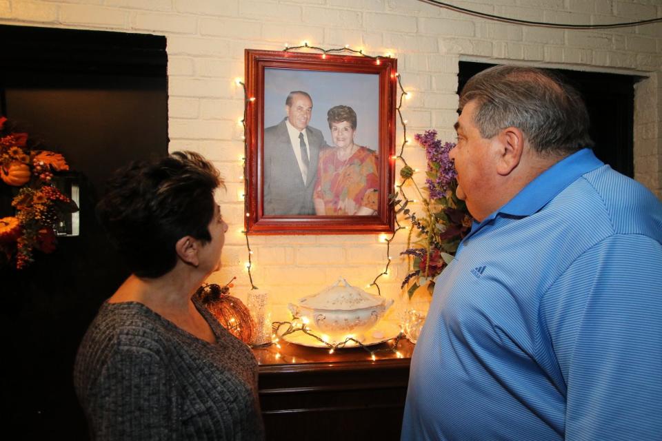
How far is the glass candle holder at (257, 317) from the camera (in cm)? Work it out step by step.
Opposite edges: (256, 288), (262, 345)
True span ≈ 22.6 cm
Apparent span = √((262 − 256)² + (345 − 288)²) = 57 px
Focal length ≈ 430 px
Distance = focal length × true span / apparent span = 430 × 22.6 / 57 = 170.5 cm
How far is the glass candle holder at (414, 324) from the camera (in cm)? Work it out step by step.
Opposite edges: (420, 310), (410, 341)
True span ≈ 13.5 cm
Apparent span = √((420 − 410)² + (341 − 310)²) = 33 px
Distance = focal length × true span / apparent span = 430 × 13.5 / 33 = 175.9 cm
